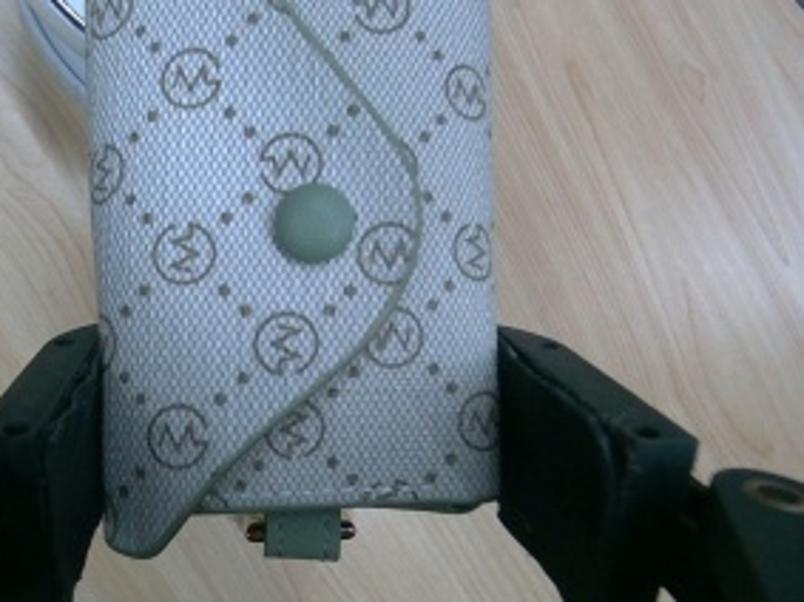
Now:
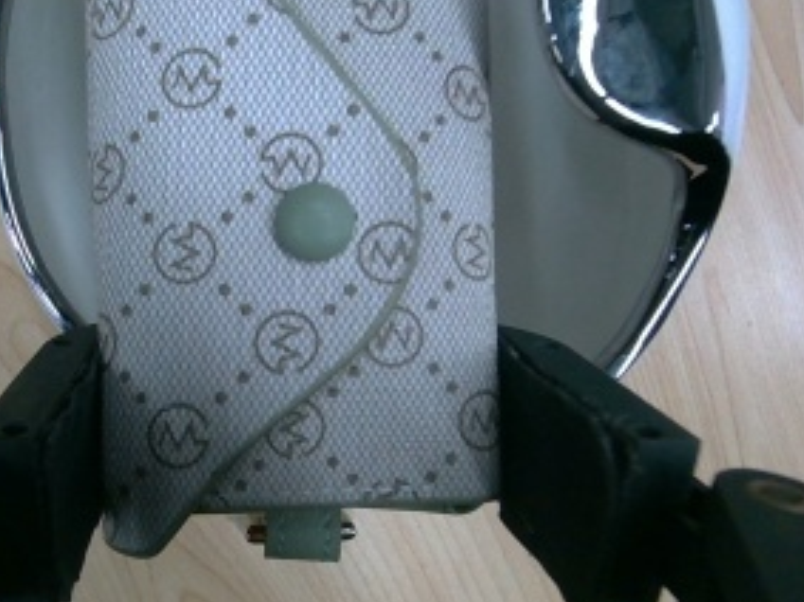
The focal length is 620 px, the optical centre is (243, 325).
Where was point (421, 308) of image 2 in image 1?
moved
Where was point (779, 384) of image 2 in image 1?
[649, 158]
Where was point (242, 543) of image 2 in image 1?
hidden
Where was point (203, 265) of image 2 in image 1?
moved
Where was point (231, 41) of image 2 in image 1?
moved
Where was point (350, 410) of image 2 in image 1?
moved
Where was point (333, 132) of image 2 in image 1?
moved
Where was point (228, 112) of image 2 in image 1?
moved
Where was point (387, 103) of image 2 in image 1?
moved
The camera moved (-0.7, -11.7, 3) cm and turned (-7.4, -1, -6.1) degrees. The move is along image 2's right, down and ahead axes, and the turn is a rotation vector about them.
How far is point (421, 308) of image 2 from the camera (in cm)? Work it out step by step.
Match in image 1: it moved, so can't triangulate
Estimated depth ≈ 8.3 cm
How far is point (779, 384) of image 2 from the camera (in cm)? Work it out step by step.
Match in image 1: (649, 158)
Lens distortion: small
Without the rotation = (649, 158) rotated by (7.4, 1, 6.1) degrees = (702, 114)
Parallax in y = 114 - 384 = -270 px
Pixels from centre = 114 - 325 = -211 px
Depth = (focal length × move down - pixels from centre × move ahead) / parallax = (620 × (-11.7) - (-211) × 3) / (-270) = (-7254 - (-633)) / (-270) = -6621 / (-270) = 24.5 cm
